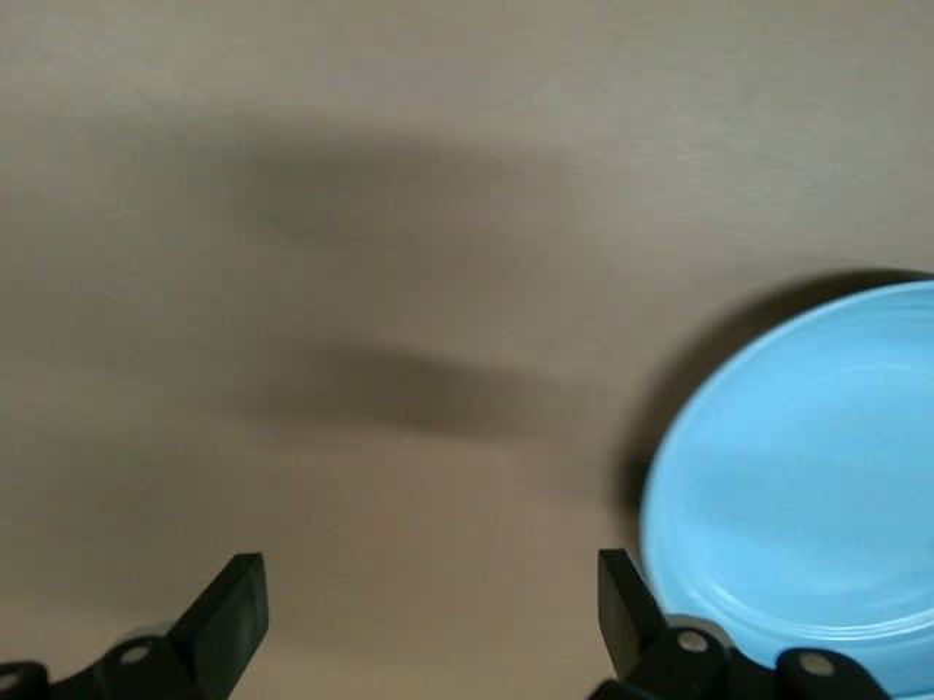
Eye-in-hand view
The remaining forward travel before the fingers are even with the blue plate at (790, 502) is 82mm.
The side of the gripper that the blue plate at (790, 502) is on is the right.
